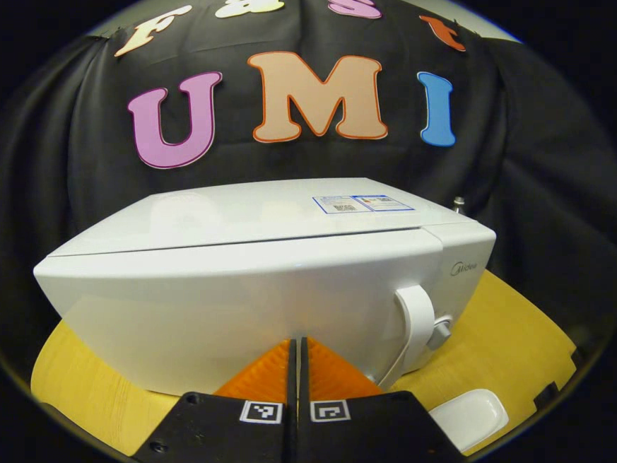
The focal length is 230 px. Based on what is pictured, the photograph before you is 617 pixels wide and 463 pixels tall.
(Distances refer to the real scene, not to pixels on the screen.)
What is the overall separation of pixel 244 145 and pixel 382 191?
1.347ft

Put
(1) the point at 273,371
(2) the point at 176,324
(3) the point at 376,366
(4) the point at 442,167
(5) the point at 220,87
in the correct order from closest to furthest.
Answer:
(1) the point at 273,371 → (2) the point at 176,324 → (3) the point at 376,366 → (5) the point at 220,87 → (4) the point at 442,167

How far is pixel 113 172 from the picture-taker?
0.492m

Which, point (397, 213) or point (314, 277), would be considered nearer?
point (314, 277)

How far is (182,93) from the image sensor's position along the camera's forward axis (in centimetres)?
45.1

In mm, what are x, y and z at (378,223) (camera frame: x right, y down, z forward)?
(52, -7, 163)

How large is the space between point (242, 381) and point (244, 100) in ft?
2.066

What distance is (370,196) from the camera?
0.250 m

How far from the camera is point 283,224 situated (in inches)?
6.30

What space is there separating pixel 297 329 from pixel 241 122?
564mm

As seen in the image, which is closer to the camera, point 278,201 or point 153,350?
point 153,350

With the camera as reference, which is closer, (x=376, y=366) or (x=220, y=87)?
(x=376, y=366)

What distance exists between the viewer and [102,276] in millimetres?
97

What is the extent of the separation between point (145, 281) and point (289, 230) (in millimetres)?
99

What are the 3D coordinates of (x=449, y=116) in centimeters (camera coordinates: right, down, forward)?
(46.8, -43.5, 54.0)

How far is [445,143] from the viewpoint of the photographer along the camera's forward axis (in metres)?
0.579

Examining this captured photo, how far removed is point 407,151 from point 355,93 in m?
0.237

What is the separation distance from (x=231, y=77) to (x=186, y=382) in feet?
2.358

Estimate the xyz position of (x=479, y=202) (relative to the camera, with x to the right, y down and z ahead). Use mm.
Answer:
(682, -142, 705)

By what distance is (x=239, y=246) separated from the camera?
12.8 centimetres

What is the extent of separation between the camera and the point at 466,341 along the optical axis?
29.2 cm

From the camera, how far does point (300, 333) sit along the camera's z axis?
13.7 centimetres

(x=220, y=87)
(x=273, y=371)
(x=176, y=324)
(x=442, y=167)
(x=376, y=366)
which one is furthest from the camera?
(x=442, y=167)
